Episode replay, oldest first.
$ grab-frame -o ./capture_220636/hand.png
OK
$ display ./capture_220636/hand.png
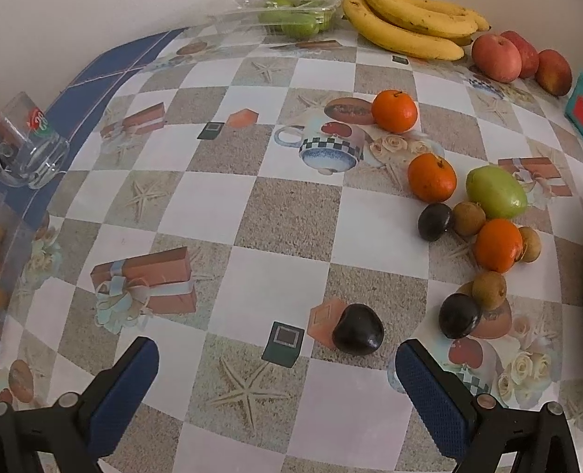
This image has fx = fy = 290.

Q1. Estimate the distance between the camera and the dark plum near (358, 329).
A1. 14.3 cm

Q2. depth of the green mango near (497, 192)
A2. 16.3 cm

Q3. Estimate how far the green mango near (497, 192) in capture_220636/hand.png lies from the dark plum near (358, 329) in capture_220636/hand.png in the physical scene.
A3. 13.9 cm

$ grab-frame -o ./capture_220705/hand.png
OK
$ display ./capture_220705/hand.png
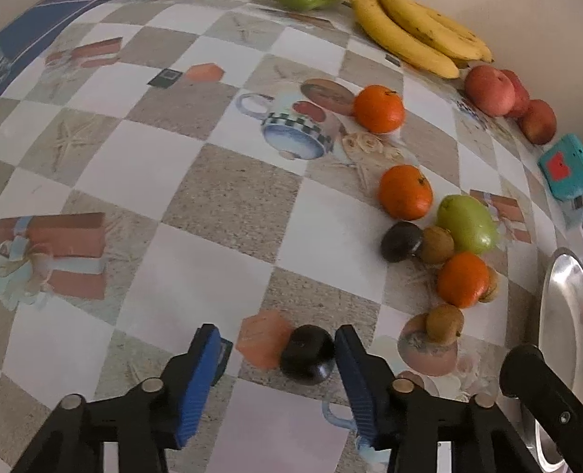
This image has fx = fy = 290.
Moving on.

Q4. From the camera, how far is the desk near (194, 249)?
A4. 14.5 cm

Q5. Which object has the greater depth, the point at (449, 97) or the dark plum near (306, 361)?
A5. the point at (449, 97)

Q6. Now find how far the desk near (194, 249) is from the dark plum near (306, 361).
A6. 8.0 cm

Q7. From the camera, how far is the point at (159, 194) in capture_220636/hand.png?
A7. 22.6 cm

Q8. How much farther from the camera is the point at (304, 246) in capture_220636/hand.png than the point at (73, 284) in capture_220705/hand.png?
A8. 7.2 cm

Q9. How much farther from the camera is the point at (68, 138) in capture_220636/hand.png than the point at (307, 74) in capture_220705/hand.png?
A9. 8.0 cm

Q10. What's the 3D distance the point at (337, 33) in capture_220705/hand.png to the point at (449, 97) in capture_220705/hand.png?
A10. 15.0 cm

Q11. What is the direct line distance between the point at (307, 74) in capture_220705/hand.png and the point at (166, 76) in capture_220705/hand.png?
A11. 11.8 cm

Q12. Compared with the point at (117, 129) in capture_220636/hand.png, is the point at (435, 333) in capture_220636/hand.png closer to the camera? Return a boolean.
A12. true

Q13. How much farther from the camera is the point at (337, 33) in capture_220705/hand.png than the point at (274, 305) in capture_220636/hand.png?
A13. 9.4 cm

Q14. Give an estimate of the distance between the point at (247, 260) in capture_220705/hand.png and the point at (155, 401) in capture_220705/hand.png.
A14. 9.2 cm

